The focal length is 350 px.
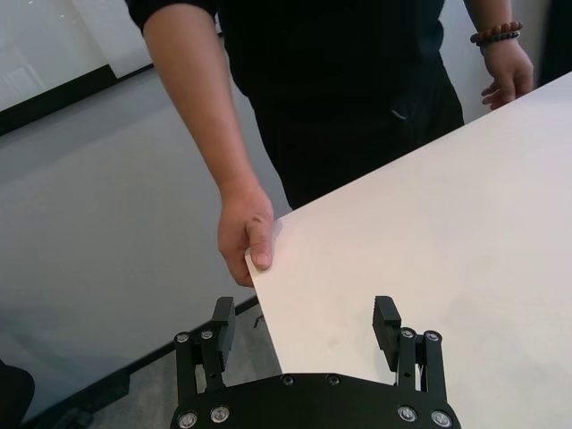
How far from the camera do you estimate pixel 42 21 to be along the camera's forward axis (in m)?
0.923

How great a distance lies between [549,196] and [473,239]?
3.03 inches

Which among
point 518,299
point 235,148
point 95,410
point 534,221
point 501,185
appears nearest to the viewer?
point 518,299

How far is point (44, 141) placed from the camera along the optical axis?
103.8 cm

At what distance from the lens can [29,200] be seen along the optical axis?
1092 millimetres

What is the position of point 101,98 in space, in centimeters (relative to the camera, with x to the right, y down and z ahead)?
(-53.8, -35.7, 103.8)

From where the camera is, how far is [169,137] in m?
1.147

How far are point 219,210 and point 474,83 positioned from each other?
1169 millimetres

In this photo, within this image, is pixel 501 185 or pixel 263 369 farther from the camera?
pixel 263 369

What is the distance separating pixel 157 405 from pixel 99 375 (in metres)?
0.339

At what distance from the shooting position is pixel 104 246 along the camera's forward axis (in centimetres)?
122.8

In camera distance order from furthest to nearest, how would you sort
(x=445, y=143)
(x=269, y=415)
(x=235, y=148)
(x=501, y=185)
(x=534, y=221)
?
(x=445, y=143), (x=235, y=148), (x=501, y=185), (x=534, y=221), (x=269, y=415)

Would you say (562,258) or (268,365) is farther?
(268,365)

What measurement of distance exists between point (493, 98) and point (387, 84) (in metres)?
0.311

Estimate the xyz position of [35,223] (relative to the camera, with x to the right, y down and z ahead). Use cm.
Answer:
(-79.8, 1.8, 112.5)

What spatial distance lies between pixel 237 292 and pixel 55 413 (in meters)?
0.862

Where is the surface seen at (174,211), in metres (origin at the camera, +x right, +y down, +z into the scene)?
(-0.385, -0.024, 1.259)

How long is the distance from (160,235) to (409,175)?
3.486ft

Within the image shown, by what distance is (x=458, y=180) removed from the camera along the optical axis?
35.5 centimetres

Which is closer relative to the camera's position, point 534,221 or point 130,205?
point 534,221

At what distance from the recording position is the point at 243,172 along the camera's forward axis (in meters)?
0.378

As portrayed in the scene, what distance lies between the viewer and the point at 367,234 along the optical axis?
0.339 m

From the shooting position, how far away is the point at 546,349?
198 millimetres
